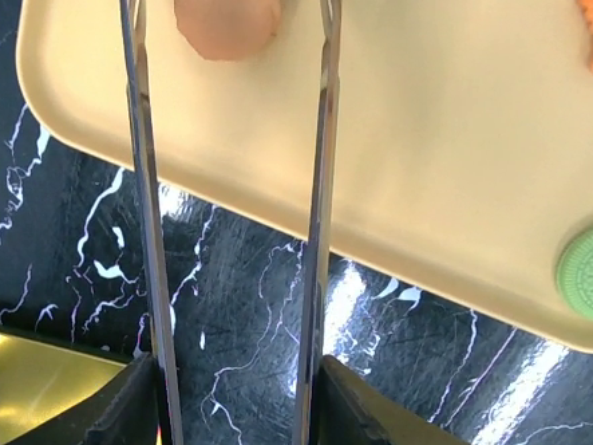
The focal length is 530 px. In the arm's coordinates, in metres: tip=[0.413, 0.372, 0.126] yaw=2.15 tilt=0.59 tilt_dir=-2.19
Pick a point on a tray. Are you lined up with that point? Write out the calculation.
Tray: at (485, 148)
Where the gripper would land: (293, 262)
Offset right in the image ~ 0.079 m
Offset up in the image ~ 0.053 m
Image right, in the arm's axes = (cos(yaw), sin(yaw)) = (cos(2.15), sin(2.15)) = (-0.547, 0.837)
Image up, in the arm's axes = (-sin(yaw), cos(yaw)) = (-0.837, -0.547)
Move = offset right * image right + offset up * image up = 0.079 * (-0.547, 0.837) + 0.053 * (-0.837, -0.547) = (-0.088, 0.037) m
New position = tip + move = (0.413, 0.372) + (-0.088, 0.037) = (0.325, 0.409) m
Length of the move = sqrt((-0.088)**2 + 0.037**2) = 0.095 m
Lined up (within 0.02 m)? 0.095 >= 0.02, so no
